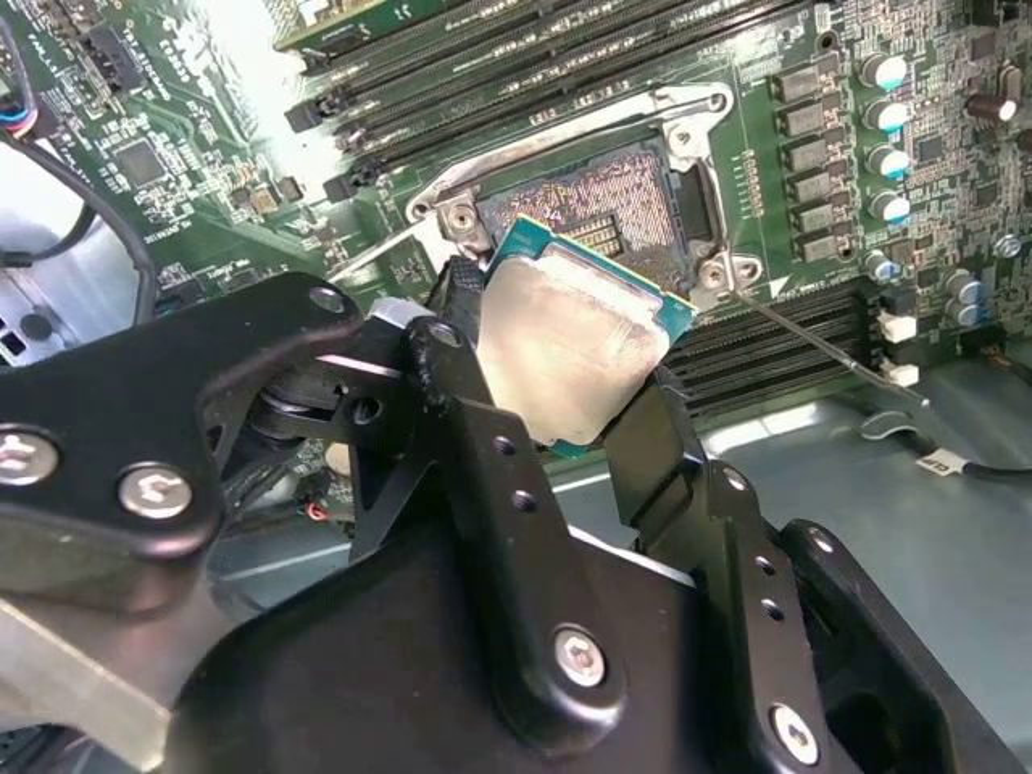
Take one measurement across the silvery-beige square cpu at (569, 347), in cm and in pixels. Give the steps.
Physical size ≈ 4.2 cm
Edges: (482, 297), (638, 387)
Size in the image = sqrt((638 - 482)^2 + (387 - 297)^2) = 180 px
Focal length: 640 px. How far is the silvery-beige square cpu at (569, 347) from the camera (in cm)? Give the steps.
Distance from the camera = focal length * physical size / size in the image = 640 * 4.2 / 180 = 14.9 cm
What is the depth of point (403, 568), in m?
0.070
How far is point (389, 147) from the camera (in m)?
0.189
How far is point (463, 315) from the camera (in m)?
0.128
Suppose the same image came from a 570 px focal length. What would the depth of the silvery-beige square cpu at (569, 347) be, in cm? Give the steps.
Distance from the camera = focal length * physical size / size in the image = 570 * 4.2 / 180 = 13.3 cm
